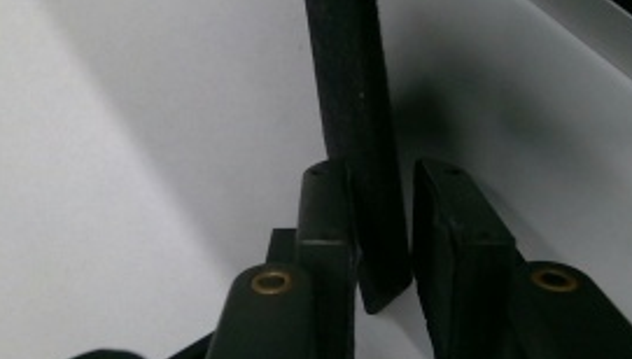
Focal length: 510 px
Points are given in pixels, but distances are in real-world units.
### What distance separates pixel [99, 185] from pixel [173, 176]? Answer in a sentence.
In the real scene, pixel [99, 185] and pixel [173, 176] are separated by 2.3 centimetres, point to point.

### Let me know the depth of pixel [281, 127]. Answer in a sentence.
In camera coordinates, pixel [281, 127] has a depth of 14.4 centimetres.

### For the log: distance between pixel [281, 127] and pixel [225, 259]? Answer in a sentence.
The real-world distance between pixel [281, 127] and pixel [225, 259] is approximately 4.0 centimetres.

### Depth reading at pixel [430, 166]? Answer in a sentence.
The camera sees pixel [430, 166] at a depth of 9.7 centimetres.

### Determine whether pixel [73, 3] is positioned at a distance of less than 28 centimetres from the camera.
Yep

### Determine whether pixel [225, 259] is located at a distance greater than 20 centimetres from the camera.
Nope

